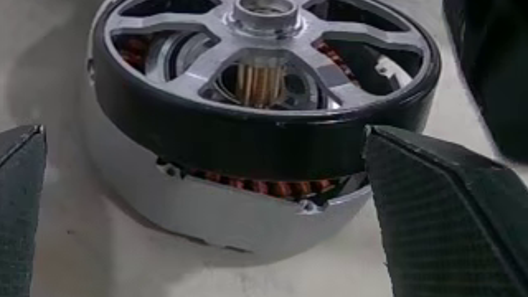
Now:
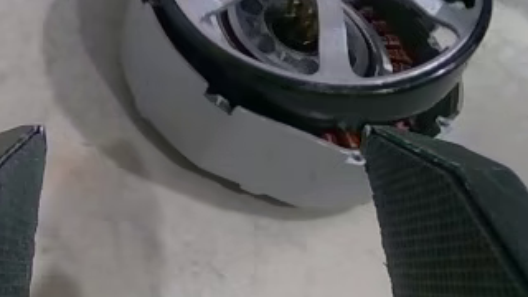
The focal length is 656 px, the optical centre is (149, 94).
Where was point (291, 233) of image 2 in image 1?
[277, 277]
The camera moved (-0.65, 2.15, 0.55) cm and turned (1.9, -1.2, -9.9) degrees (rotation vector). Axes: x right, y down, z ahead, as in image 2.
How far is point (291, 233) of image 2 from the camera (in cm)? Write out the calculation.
Match in image 1: (277, 277)
Lens distortion: small
Corrected for the turn = (277, 277) rotated by (-1.9, 1.2, 9.9) degrees = (257, 322)
Parallax in y = 322 − 233 = 89 px
Pixels from centre = 322 − 94 = 228 px
Depth = (focal length × move down − pixels from centre × move ahead) / parallax = (656 × 2.15 − 228 × 0.55) / 89 = (1410.4 − 125.4) / 89 = 1285 / 89 = 14.4 cm
